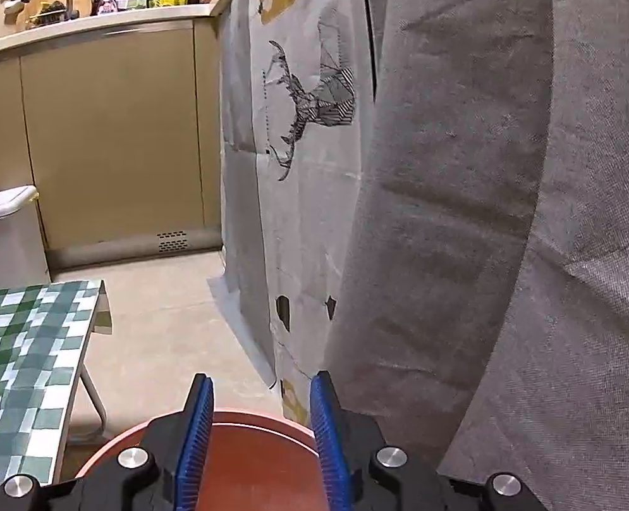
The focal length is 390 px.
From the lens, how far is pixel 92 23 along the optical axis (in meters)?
0.85

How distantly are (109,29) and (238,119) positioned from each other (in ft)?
2.18

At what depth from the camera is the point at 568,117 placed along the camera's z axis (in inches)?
5.87

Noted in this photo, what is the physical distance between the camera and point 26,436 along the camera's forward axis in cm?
23.2

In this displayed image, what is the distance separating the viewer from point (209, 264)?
1247mm

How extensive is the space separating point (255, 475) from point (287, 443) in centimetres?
6.7

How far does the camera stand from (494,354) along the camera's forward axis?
0.21 meters

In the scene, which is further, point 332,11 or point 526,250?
point 332,11

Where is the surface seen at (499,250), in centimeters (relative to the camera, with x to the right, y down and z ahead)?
(10.4, -0.5, 20.0)

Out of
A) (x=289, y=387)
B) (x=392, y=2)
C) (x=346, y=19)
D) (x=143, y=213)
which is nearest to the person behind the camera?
(x=392, y=2)

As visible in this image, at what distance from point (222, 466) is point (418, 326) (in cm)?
25.3

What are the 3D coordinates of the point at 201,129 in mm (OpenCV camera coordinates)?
(-340, -397, 1129)

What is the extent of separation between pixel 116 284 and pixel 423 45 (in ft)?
3.77

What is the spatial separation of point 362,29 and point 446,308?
234 mm

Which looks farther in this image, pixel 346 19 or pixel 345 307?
pixel 346 19

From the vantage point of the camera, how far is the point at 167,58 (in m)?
1.00

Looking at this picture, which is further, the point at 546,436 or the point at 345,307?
the point at 345,307

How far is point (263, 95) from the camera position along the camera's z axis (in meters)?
0.51

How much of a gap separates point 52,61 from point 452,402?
1.26 m

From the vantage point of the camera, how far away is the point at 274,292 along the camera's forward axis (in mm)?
617

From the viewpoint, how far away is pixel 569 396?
0.495 feet

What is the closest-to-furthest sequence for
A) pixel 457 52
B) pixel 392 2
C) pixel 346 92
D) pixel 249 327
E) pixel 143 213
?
pixel 457 52
pixel 392 2
pixel 346 92
pixel 249 327
pixel 143 213

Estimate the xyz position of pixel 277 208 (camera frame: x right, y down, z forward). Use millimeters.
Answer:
(-51, -66, 540)
